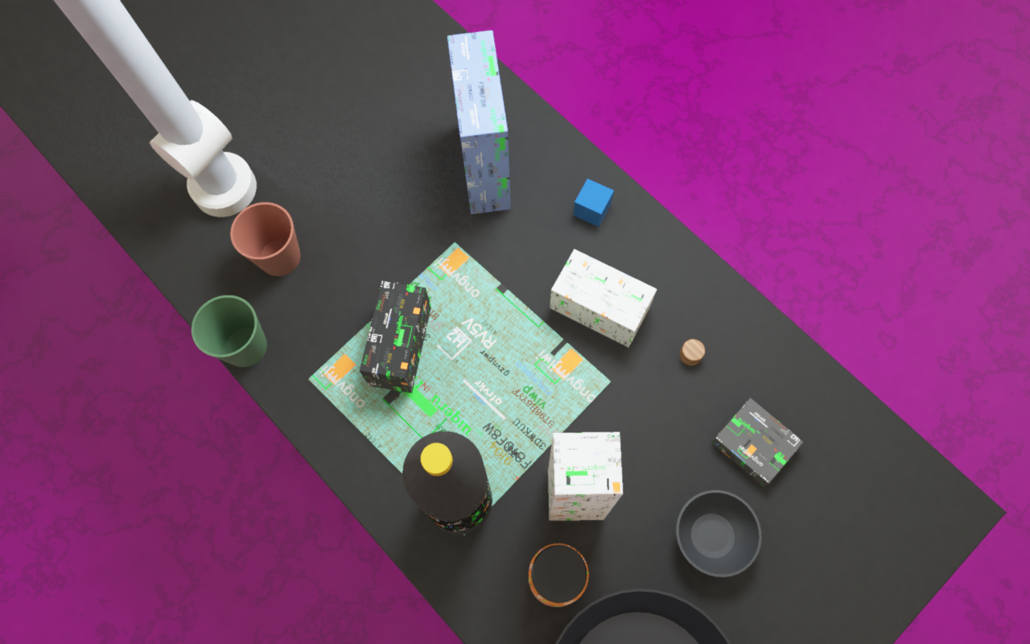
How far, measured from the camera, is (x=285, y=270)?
1234 mm

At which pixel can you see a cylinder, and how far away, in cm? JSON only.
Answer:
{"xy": [692, 352], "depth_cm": 117.7}

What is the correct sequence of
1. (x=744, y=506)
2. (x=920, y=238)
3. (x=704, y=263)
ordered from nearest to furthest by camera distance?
(x=744, y=506)
(x=704, y=263)
(x=920, y=238)

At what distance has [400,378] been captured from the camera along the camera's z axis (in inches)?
44.07

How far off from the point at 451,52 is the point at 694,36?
1.219 metres

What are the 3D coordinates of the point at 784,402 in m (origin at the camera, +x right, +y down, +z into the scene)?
(0.371, 0.111, 1.177)

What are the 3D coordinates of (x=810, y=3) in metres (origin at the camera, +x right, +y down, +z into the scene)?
(0.752, -0.810, 2.177)

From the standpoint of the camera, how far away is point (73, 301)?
193.3cm

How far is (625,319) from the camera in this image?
45.06 inches

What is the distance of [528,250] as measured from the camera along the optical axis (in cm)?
125.8

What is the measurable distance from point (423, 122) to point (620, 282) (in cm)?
42.0

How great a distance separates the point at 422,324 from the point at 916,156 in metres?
1.426

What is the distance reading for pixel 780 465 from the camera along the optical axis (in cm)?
112.1

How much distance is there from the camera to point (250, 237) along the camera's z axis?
4.008ft

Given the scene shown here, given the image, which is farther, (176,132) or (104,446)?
(104,446)

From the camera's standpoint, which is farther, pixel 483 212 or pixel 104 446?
pixel 104 446

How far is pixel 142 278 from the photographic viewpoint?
1950mm

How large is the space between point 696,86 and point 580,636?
146.1 centimetres
